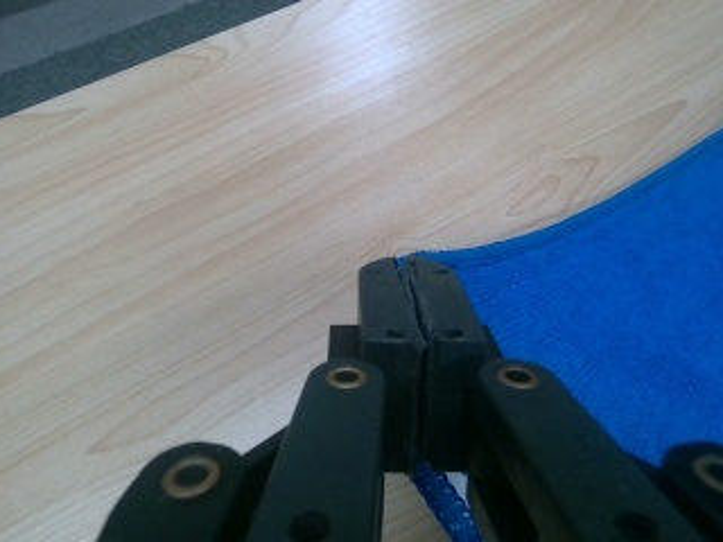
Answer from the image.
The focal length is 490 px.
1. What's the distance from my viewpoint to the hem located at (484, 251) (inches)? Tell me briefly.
Maybe 8.5 inches.
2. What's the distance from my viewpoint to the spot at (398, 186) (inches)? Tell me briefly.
Maybe 9.2 inches.
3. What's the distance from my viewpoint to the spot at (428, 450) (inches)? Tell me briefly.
Maybe 3.3 inches.
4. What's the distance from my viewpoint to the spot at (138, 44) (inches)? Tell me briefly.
Maybe 44.3 inches.
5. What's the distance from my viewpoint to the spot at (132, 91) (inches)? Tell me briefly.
Maybe 10.2 inches.
